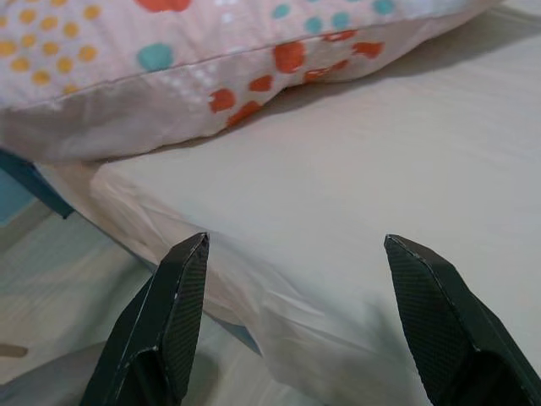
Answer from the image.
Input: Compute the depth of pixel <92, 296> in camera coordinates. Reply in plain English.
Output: Measured from the camera, pixel <92, 296> is 0.853 meters away.
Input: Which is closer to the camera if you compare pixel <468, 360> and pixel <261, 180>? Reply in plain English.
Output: Of pixel <261, 180> and pixel <468, 360>, the one nearer the lens is pixel <468, 360>.
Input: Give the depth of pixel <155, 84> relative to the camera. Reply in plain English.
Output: The estimated depth of pixel <155, 84> from the camera is 0.283 meters.
